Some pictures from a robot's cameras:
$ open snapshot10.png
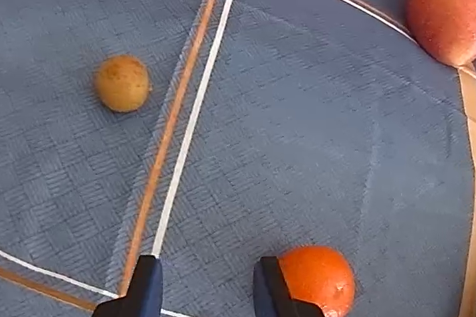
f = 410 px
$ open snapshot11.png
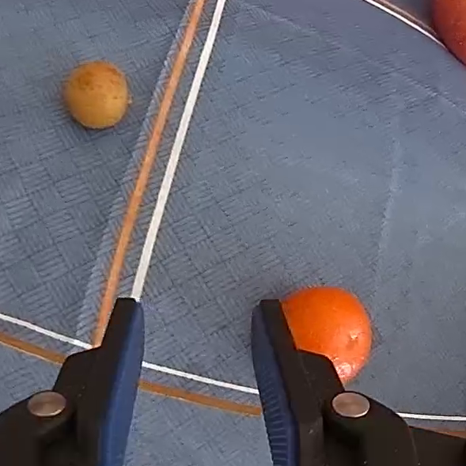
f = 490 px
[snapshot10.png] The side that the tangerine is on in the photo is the right.
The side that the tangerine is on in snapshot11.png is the right.
